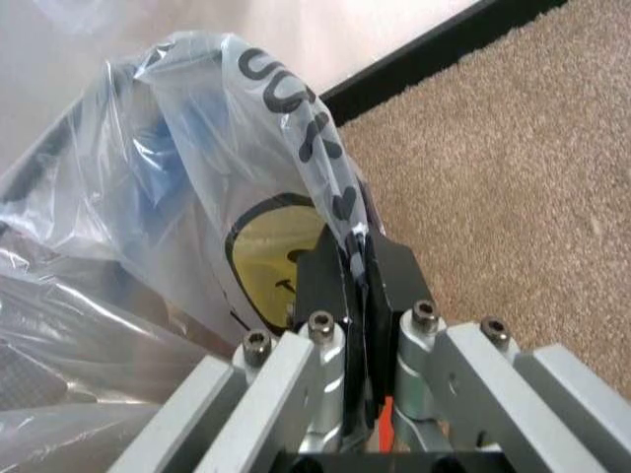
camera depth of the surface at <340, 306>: 0.094 m
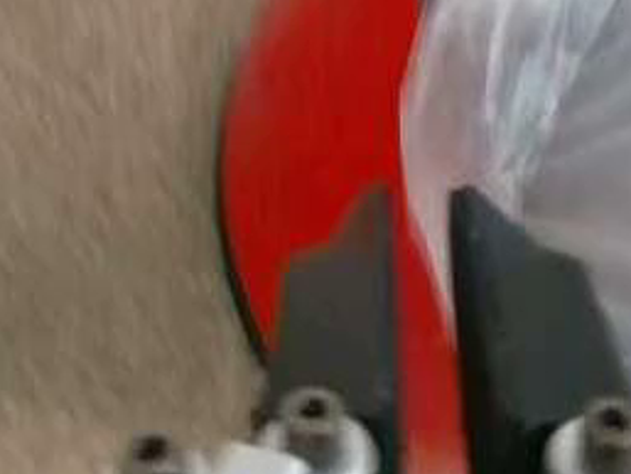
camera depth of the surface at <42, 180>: 0.297 m
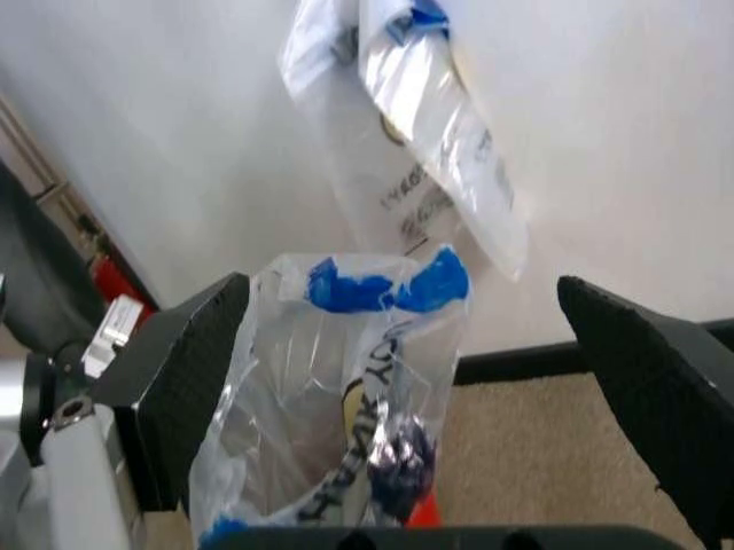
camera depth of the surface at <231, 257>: 0.733 m
